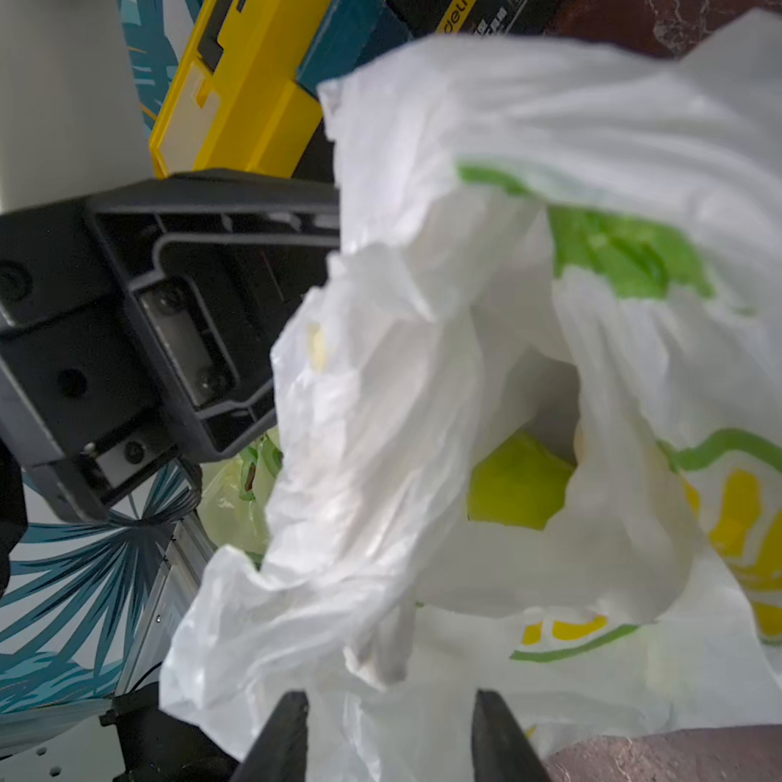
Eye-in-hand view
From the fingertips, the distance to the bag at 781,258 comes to 9.1cm.
